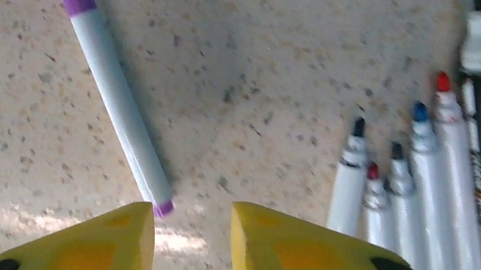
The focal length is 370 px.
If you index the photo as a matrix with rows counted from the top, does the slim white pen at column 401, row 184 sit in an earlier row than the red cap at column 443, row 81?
no
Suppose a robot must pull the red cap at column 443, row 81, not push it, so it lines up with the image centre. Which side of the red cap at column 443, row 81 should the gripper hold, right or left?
left
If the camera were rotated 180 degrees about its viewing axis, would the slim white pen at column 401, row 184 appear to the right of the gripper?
no
